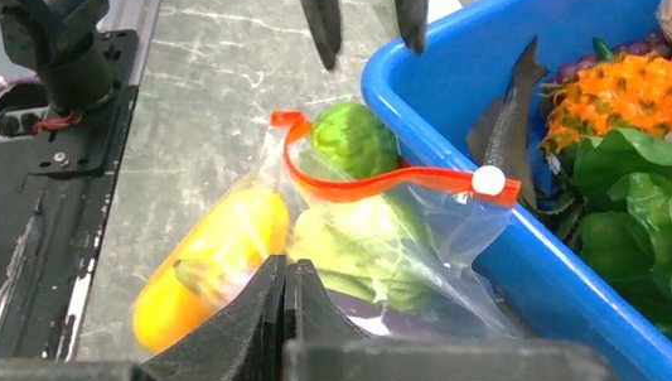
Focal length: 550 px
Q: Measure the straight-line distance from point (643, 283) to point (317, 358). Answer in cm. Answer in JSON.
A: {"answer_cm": 29.7}
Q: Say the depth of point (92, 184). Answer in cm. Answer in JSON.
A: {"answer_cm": 46.9}
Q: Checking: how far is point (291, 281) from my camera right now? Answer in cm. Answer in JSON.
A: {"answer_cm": 12.2}
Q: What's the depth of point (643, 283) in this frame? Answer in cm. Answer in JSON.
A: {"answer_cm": 28.4}
